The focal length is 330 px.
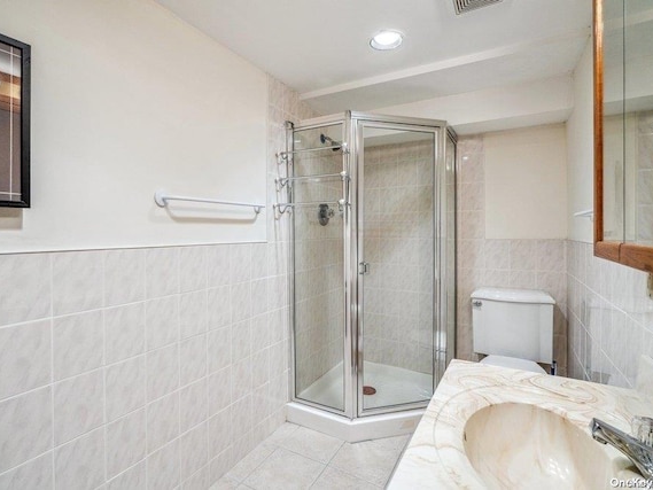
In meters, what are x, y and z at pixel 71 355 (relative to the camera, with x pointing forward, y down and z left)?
(1.10, 0.38, 0.87)

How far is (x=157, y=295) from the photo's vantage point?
1.38 meters

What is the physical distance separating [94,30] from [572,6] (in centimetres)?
195

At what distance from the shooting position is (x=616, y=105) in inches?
34.5

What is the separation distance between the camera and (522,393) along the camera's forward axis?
3.28ft

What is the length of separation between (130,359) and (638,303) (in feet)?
5.86

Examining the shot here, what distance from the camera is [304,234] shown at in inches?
90.5

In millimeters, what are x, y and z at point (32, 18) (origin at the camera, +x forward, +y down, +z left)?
(1008, -711, 924)

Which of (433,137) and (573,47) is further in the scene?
(433,137)

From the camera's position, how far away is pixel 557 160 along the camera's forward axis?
92.8 inches

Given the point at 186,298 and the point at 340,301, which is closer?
the point at 186,298

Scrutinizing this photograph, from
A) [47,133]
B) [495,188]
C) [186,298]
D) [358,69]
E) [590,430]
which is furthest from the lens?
[495,188]

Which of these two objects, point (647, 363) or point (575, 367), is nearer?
point (647, 363)

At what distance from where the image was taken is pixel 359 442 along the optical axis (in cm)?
200

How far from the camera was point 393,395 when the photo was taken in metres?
2.28

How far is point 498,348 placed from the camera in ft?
7.42

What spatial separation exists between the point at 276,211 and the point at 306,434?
4.70 ft

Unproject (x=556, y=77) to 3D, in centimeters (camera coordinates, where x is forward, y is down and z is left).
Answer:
(205, -104, -141)

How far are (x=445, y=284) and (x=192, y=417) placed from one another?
176cm

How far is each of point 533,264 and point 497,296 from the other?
1.40 feet

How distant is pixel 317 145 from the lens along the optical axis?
2216 millimetres

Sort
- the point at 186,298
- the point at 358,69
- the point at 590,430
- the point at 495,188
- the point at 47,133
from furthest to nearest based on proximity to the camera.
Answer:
the point at 495,188
the point at 358,69
the point at 186,298
the point at 47,133
the point at 590,430

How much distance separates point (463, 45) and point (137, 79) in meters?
1.60
